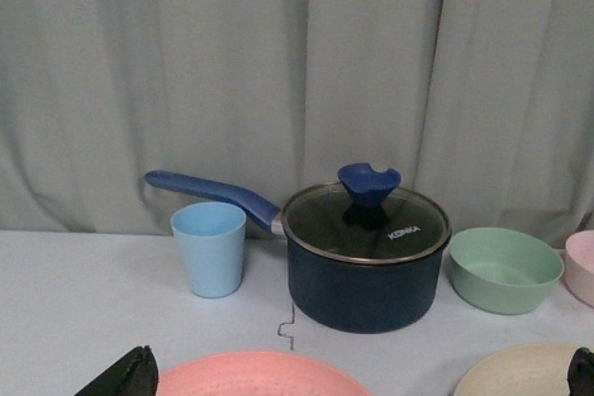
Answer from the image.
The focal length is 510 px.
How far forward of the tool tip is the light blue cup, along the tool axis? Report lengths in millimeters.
359
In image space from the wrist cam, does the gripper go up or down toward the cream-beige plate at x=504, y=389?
down
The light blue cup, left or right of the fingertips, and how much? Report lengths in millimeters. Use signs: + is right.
-95
